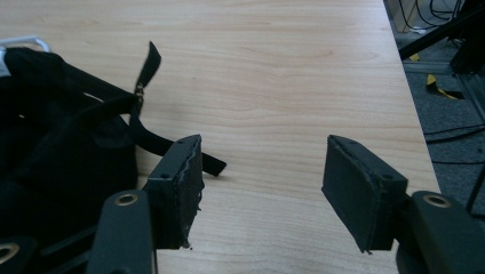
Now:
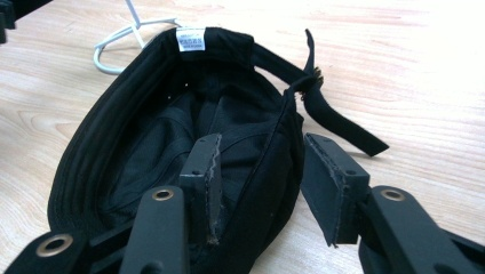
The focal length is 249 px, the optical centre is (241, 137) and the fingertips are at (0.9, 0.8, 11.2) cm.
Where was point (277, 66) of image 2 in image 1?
[94, 88]
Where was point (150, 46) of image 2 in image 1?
out of view
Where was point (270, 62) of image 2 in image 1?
[86, 83]
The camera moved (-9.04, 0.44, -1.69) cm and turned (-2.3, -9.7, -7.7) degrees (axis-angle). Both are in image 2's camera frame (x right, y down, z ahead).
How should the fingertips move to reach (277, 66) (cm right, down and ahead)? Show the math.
Match in image 1: (94, 88)
Lens distortion: small
Corrected for the turn = (94, 88) rotated by (2.3, 9.7, 7.7) degrees = (153, 66)
Disparity in x = 153 - 277 = -124 px
Pixels from centre = 153 - 241 = -88 px
Depth = (focal length × move right - pixels from centre × move ahead) / disparity = (249 × (-9.04) - (-88) × (-1.69)) / (-124) = (-2250.96 - 148.72) / (-124) = -2399.68 / (-124) = 19.4 cm
Right of the camera = (x - centre x) × depth / focal length = (277 - 241) × 19.4 / 249 = 2.8 cm
Down from the camera = (y - centre y) × depth / focal length = (66 - 137) × 19.4 / 249 = -5.5 cm
Offset = (right, down, depth) - fingertips = (2.8, -5.5, 19.4) - (0.9, 0.8, 11.2) = (1.9, -6.3, 8.2) cm
If I closed now, would that point be between the fingertips? no
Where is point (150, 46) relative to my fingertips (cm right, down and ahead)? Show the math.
Match in image 1: out of view, so can't triangulate
Depth ≈ 22.1 cm
Right of the camera = (x - centre x) × depth / focal length = (150 - 241) × 22.1 / 249 = -8.1 cm
Down from the camera = (y - centre y) × depth / focal length = (46 - 137) × 22.1 / 249 = -8.1 cm
Offset = (right, down, depth) - fingertips = (-8.1, -8.1, 22.1) - (0.9, 0.8, 11.2) = (-9.0, -8.9, 10.9) cm
If I closed now, would that point be between the fingertips? no
